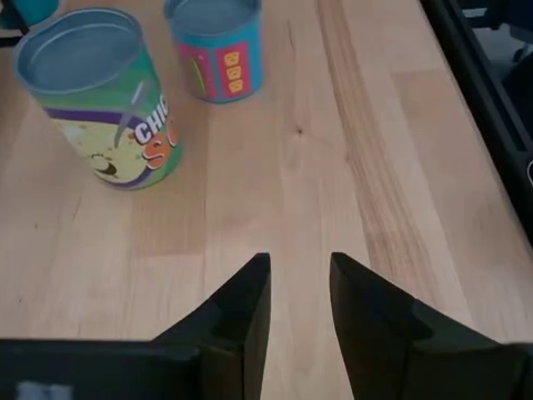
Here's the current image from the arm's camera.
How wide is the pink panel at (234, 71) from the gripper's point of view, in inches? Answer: 0.8
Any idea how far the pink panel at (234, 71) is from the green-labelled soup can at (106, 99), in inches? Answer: 3.9
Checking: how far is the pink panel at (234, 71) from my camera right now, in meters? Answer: 0.245
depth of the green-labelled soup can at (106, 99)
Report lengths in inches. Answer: 6.8
